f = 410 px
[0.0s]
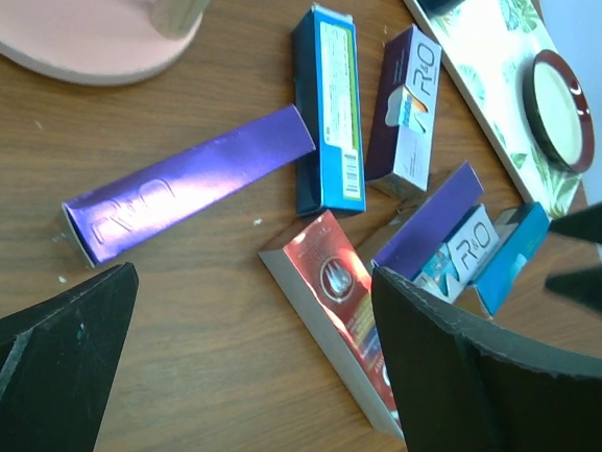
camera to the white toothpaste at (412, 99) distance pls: 42.1 cm
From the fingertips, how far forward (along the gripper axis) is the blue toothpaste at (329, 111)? 21.6 cm
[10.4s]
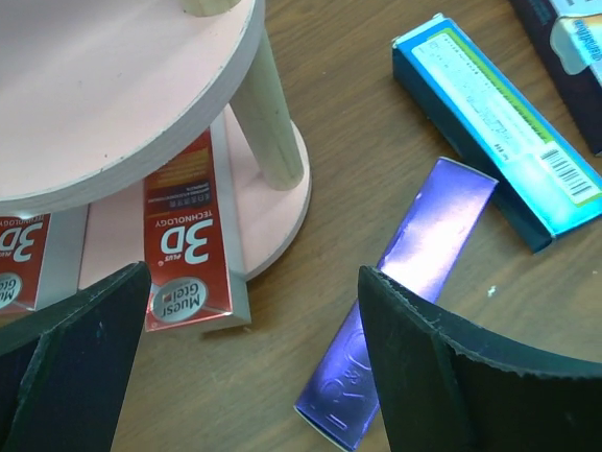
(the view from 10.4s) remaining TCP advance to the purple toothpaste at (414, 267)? 5.7 cm
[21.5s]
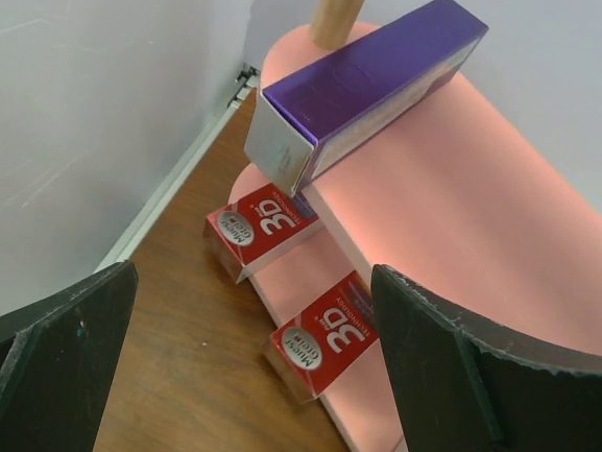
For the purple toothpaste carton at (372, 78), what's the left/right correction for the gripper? Right 6.2 cm
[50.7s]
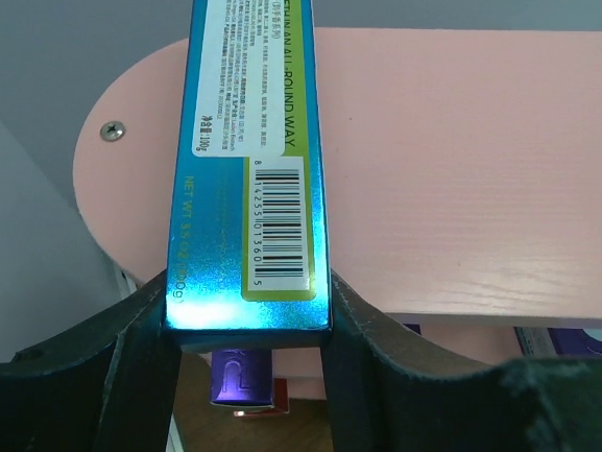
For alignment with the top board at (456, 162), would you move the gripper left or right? Right
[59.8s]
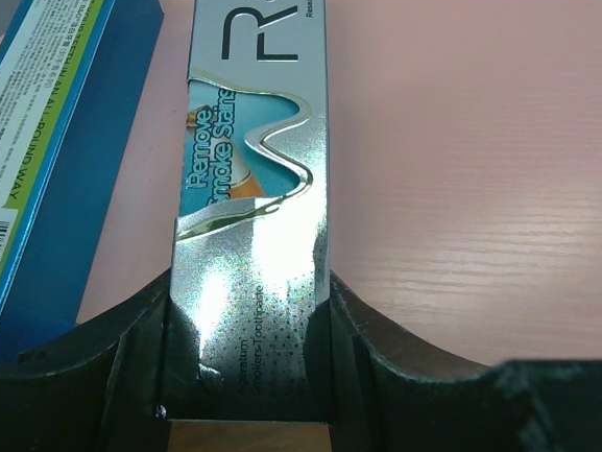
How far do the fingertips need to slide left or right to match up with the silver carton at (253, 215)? Right 0.2 cm
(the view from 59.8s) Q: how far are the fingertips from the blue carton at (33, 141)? 9.4 cm
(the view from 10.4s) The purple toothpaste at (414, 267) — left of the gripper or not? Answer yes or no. No
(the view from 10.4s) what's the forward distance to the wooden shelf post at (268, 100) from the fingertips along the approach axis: 10.4 cm
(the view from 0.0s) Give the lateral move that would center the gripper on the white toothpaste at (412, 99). Right 15.3 cm
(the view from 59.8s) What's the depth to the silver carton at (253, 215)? 11.7 cm
